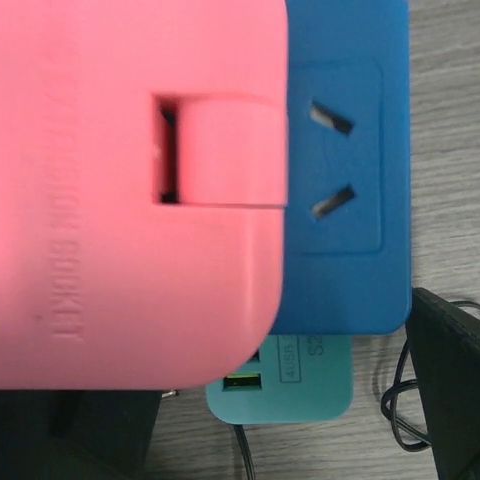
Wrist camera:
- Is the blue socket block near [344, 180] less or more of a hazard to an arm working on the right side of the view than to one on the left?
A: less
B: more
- B: more
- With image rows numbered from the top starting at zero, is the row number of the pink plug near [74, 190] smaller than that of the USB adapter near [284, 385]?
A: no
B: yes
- B: yes
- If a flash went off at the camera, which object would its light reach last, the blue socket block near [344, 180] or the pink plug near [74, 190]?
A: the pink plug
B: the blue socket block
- B: the blue socket block
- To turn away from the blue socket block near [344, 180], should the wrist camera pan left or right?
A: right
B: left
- B: left
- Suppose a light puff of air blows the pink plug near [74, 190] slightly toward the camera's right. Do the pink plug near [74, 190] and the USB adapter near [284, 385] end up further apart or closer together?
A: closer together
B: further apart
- A: closer together
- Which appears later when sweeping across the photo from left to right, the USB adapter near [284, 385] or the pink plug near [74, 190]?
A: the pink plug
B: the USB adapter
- B: the USB adapter
